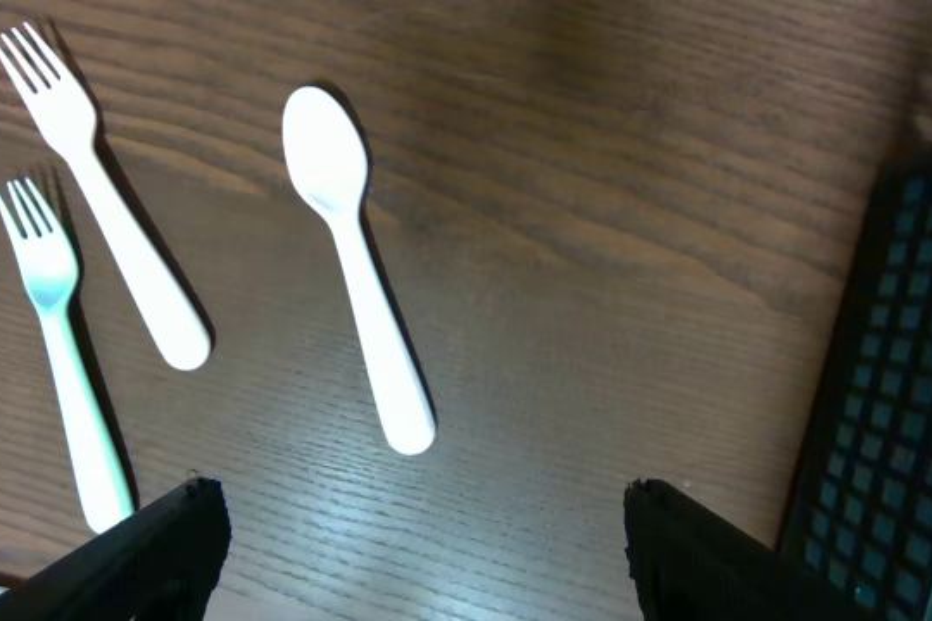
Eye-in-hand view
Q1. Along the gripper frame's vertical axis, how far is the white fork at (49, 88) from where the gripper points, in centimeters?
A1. up 5.3 cm

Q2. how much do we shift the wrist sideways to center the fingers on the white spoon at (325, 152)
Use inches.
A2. left 1.5 in

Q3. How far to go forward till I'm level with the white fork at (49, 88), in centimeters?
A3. roughly 18.9 cm

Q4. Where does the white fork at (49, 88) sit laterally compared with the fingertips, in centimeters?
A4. left 16.1 cm

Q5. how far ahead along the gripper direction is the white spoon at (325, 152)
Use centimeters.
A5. roughly 17.0 cm

